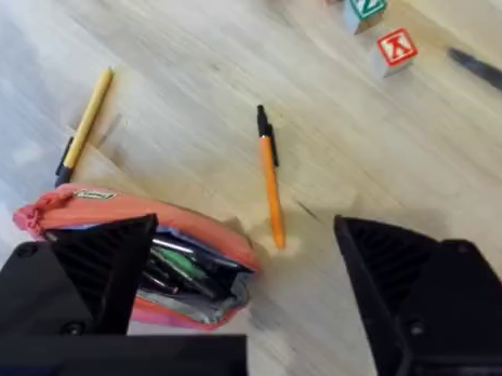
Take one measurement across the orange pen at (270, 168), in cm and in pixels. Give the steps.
Physical span ≈ 14.3 cm
Edges: (262, 106), (281, 247)
Span in the image = √((281 - 262)² + (247 - 106)²) = 142 px
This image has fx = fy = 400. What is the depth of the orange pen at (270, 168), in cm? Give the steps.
Distance = focal length · physical span / span in the image = 400 · 14.3 / 142 = 40.3 cm
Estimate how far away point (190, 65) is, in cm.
42.0
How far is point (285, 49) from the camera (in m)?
0.411
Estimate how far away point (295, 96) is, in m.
0.406
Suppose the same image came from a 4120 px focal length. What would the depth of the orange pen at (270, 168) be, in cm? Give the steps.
Distance = focal length · physical span / span in the image = 4120 · 14.3 / 142 = 414.9 cm
